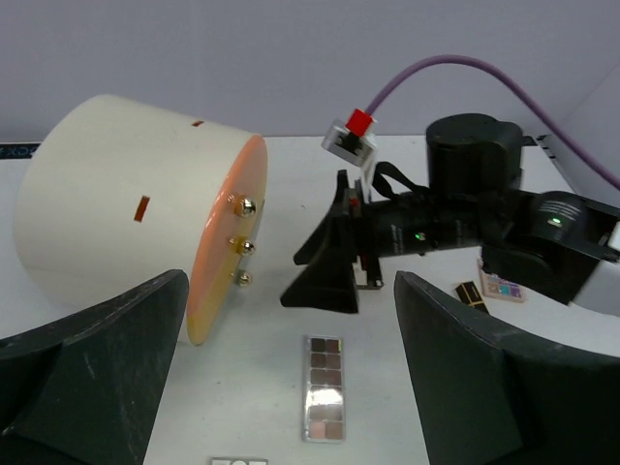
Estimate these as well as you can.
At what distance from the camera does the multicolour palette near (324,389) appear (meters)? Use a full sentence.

The multicolour palette near (324,389) sits 0.489 m from the camera.

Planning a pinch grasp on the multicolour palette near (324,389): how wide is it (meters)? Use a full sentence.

A gripper closing on the multicolour palette near (324,389) needs an opening of about 0.051 m.

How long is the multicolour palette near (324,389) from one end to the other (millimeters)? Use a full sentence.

Physically, the multicolour palette near (324,389) is about 127 mm in length.

